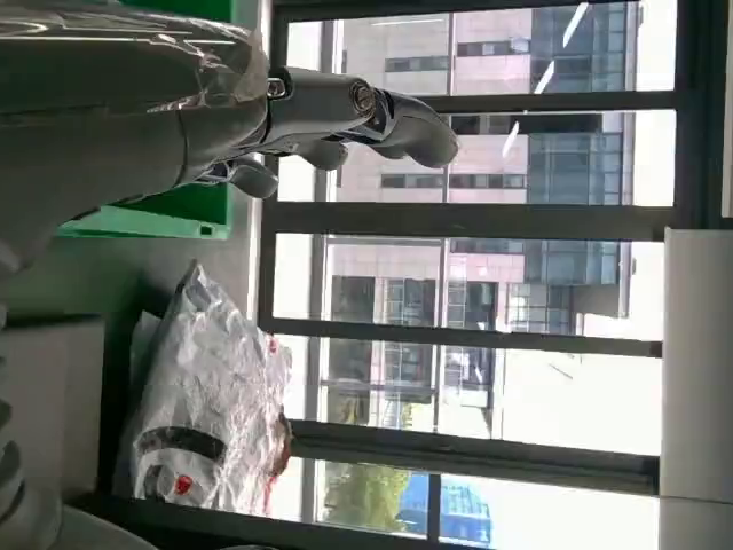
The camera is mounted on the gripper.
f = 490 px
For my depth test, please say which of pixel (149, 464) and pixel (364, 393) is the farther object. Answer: Pixel (364, 393)
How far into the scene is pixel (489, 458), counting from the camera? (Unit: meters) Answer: 1.3 m
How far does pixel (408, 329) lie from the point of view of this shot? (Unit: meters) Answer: 1.3 m
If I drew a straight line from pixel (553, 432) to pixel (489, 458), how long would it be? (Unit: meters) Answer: 0.2 m
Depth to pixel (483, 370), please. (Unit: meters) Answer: 1.3 m
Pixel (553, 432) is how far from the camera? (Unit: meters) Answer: 1.3 m
